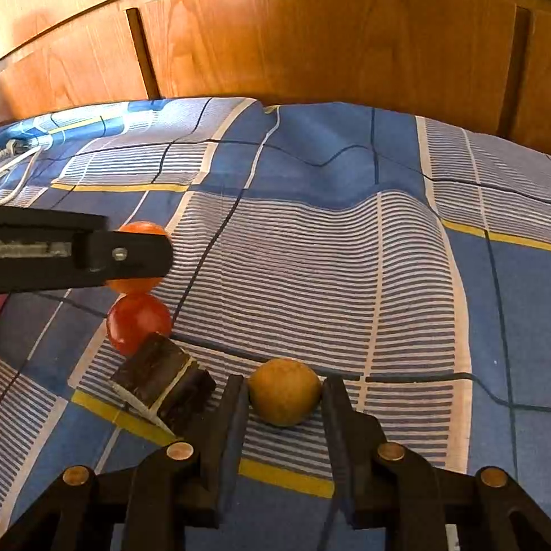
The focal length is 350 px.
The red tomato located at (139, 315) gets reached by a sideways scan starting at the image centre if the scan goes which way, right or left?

left

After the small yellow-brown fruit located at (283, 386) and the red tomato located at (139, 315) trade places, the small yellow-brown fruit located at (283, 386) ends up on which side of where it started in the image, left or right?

left

